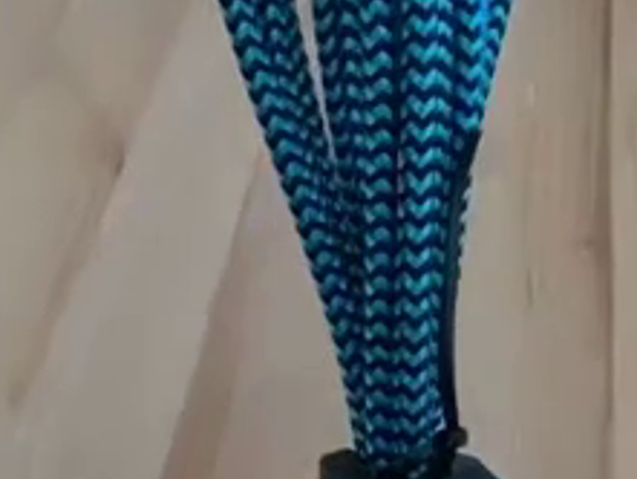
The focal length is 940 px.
**Question:** Please report the distance between the lens and the coil at (x=393, y=457).
[A] 98 millimetres
[B] 61 millimetres
**Answer:** A

**Question:** How far is the coil at (x=393, y=457) located from the spot at pixel (x=96, y=191)?
[A] 851 millimetres
[B] 464 millimetres
[C] 253 millimetres
**Answer:** C

**Question:** Estimate the distance that separates the spot at pixel (x=404, y=206) and the spot at pixel (x=353, y=151). Measure in mm. No need to be exact.
**Answer:** 8 millimetres

